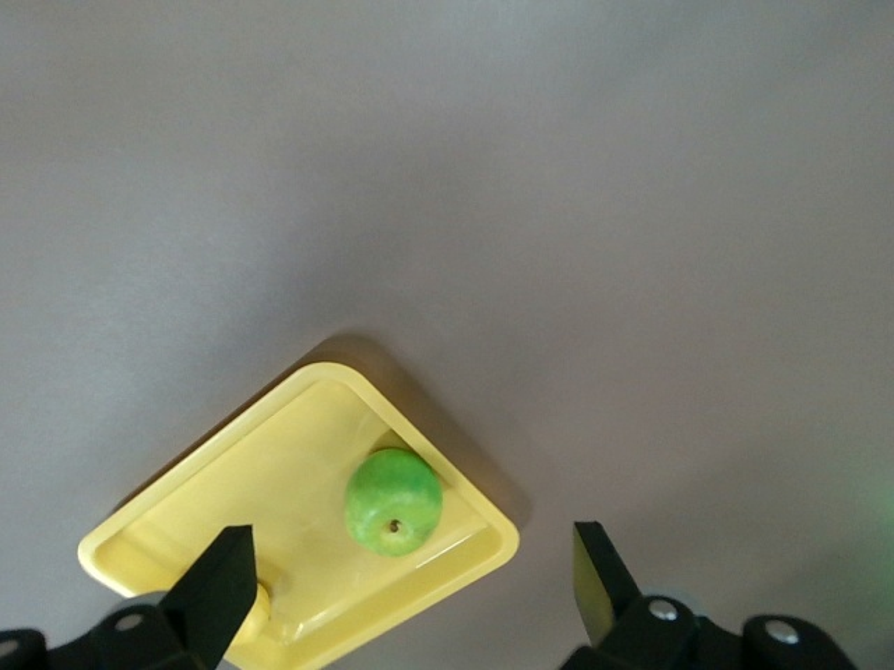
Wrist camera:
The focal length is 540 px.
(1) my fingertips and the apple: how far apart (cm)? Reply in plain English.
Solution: The apple lies roughly 25.7 cm from the fingertips.
